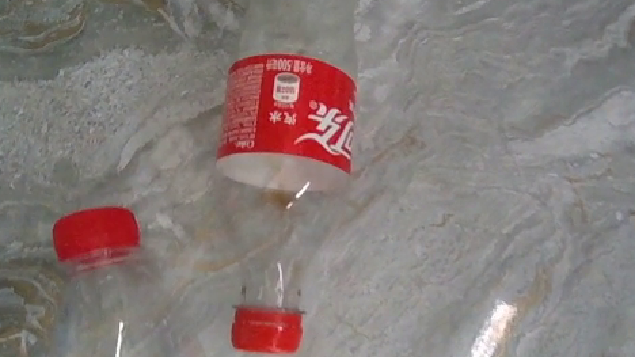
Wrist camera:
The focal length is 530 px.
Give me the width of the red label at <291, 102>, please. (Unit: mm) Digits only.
56

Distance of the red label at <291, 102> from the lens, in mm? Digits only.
224

